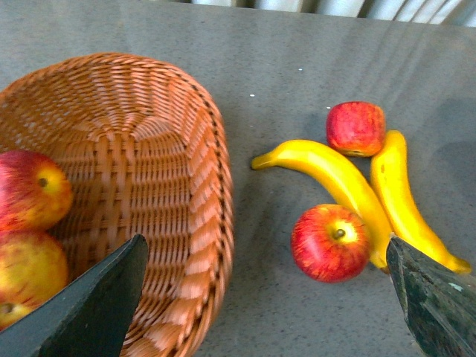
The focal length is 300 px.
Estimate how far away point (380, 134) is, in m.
0.338
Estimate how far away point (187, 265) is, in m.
0.266
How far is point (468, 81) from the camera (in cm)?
51.1
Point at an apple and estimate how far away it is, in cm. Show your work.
Location: (329, 236)
Opposite edges: (291, 243), (370, 243)
Span in pixels = 370 - 291 = 79 px
Real span ≈ 6.8 cm
Distance = focal length · real span / span in pixels = 300 · 6.8 / 79 = 25.8 cm
